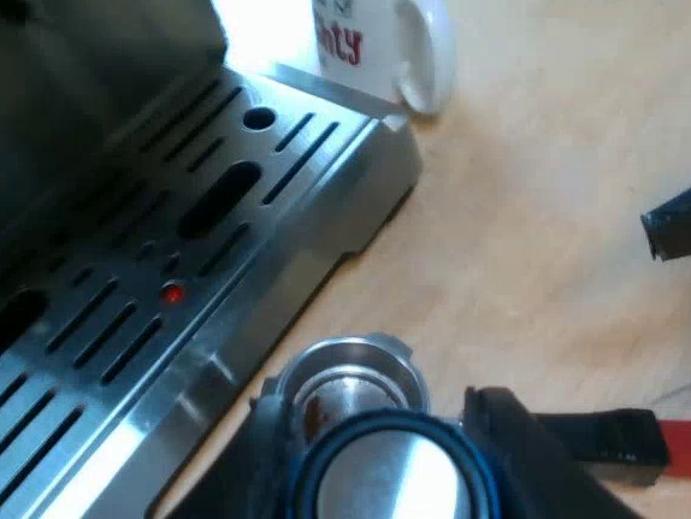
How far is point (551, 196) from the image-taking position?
41.9 cm

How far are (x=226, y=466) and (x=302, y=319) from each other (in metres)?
0.29

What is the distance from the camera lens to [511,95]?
478mm

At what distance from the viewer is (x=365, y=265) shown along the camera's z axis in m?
0.40

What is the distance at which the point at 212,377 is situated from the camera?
311 millimetres

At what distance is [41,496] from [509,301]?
23.2 centimetres

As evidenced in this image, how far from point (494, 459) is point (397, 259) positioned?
12.10 inches

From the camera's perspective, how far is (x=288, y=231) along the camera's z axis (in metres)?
0.34

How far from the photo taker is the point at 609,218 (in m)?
0.41

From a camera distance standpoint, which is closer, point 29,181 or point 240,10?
point 29,181

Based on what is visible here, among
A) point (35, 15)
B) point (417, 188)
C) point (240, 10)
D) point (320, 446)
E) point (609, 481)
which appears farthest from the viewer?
point (240, 10)

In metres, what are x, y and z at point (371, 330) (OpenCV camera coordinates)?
(0.013, 0.036, 0.370)

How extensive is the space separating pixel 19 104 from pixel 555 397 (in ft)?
0.92

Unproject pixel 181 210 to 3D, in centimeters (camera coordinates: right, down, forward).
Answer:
(-7.9, -2.4, 35.6)

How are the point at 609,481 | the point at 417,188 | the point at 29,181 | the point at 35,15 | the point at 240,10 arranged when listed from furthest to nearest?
the point at 240,10 → the point at 417,188 → the point at 29,181 → the point at 35,15 → the point at 609,481

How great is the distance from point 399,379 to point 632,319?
142 mm

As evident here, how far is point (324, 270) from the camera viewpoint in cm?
36.1

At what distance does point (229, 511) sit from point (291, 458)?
2.2cm

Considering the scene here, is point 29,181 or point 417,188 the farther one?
point 417,188

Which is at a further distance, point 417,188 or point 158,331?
point 417,188

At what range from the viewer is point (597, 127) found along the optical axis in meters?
0.45

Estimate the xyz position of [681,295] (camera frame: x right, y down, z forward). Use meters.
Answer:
(0.170, 0.018, 0.368)

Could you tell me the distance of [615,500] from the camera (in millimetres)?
79
